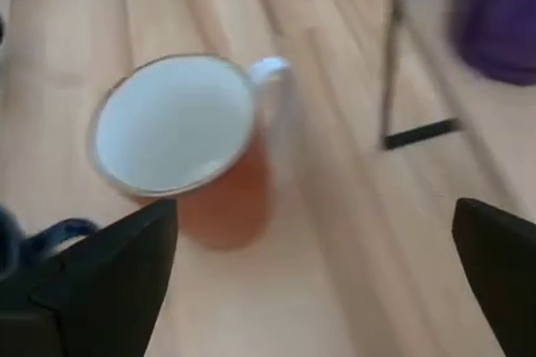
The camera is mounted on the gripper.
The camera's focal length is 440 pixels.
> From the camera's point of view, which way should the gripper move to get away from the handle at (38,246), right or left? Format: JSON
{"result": "right"}
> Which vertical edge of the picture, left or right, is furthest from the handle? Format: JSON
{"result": "right"}
